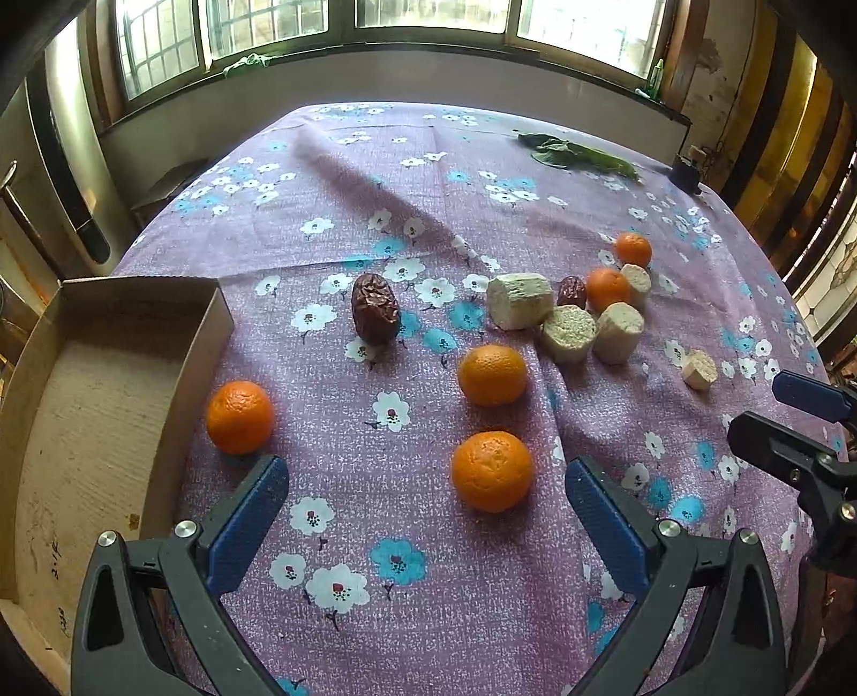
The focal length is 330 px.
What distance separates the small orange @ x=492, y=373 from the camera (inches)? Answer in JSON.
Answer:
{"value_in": 5.8}
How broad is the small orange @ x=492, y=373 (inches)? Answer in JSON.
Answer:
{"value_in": 1.3}
